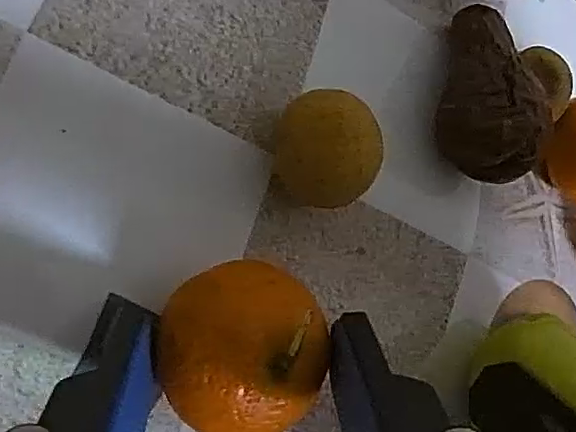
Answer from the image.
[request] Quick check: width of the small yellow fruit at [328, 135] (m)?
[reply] 0.025 meters
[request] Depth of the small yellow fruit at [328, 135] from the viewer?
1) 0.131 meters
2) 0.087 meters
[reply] 1)
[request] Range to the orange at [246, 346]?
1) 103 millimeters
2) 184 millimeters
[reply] 1)
